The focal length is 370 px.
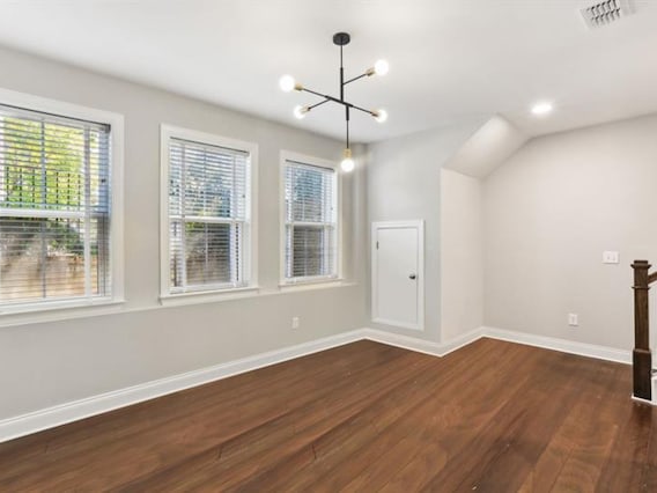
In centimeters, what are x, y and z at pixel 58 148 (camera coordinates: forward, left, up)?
(261, 198, 72)

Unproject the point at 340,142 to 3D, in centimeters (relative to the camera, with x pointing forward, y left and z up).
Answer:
(472, -15, 133)

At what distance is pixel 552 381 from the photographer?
350cm

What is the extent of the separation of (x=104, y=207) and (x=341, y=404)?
2.45 m

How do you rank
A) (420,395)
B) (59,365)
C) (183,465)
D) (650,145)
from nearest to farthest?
(183,465) < (59,365) < (420,395) < (650,145)

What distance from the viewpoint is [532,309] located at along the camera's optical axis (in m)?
4.68

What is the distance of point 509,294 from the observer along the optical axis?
4.86m

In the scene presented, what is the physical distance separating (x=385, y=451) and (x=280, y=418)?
32.3 inches

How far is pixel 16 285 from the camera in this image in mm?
2452

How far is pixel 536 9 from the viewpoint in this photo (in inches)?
82.7

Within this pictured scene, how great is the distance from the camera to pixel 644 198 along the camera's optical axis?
3.93m

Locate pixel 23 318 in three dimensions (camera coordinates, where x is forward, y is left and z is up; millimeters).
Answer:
(2432, 2090, -496)

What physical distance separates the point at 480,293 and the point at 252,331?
310 centimetres

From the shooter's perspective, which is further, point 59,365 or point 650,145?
point 650,145

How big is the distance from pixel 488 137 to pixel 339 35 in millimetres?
2487

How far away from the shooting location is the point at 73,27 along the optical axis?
2.18 meters

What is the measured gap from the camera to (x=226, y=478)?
2033 millimetres

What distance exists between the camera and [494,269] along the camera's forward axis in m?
4.98

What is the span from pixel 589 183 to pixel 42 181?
5.27 m

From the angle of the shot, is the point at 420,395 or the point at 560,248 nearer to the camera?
the point at 420,395

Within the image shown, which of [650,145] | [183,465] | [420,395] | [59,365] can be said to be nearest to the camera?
[183,465]

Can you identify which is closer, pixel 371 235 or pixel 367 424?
pixel 367 424

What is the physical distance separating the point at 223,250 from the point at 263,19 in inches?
83.9
